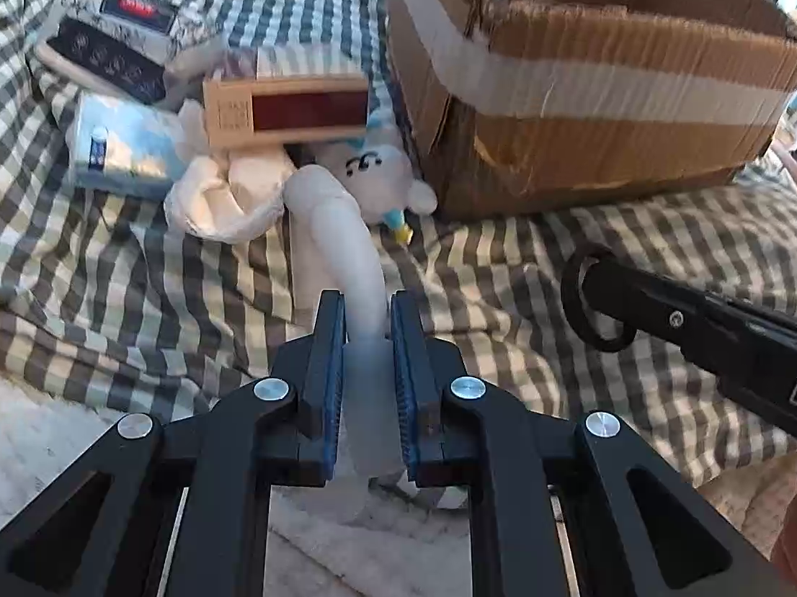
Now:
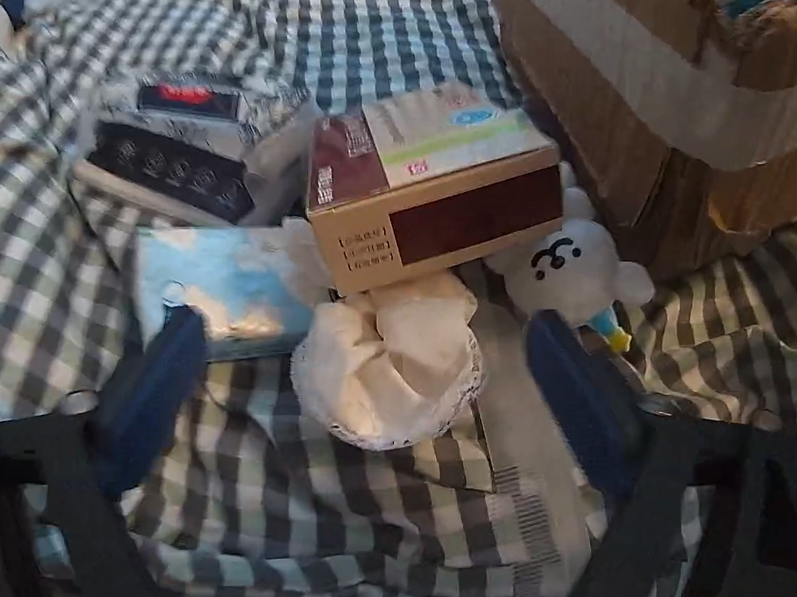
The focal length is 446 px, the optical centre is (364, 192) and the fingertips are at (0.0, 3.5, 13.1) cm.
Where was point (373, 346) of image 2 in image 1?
[221, 181]
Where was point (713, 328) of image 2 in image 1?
[496, 259]
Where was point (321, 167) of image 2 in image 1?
[218, 68]
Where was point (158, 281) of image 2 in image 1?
[91, 124]
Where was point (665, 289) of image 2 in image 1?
[458, 221]
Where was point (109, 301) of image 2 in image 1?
[43, 143]
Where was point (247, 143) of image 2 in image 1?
[171, 53]
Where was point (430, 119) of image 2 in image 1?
[299, 57]
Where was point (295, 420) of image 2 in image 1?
[161, 236]
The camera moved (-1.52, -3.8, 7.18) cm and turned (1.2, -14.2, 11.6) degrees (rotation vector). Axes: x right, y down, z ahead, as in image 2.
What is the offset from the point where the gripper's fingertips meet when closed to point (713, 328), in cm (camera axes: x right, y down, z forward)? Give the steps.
Same point in image 1: (496, 259)
Lens distortion: too large to triangulate
Estimated depth: about 14.7 cm
Right of the camera: about 15.7 cm
Down from the camera: about 6.1 cm
From the fingertips = (right, down, depth) - fingertips = (15.7, 6.1, 14.7) - (0.0, 3.5, 13.1) = (15.7, 2.6, 1.6) cm
Between the fingers? no
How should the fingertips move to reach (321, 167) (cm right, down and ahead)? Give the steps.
Same point in image 1: (218, 68)
Lens distortion: too large to triangulate
Estimated depth: about 14.5 cm
Right of the camera = (x - centre x) * depth / focal length = (321 - 364) * 14.5 / 446 = -1.4 cm
Down from the camera = (y - centre y) * depth / focal length = (167 - 192) * 14.5 / 446 = -0.8 cm
From the fingertips = (right, down, depth) - fingertips = (-1.4, -0.8, 14.5) - (0.0, 3.5, 13.1) = (-1.4, -4.3, 1.4) cm
Between the fingers? no
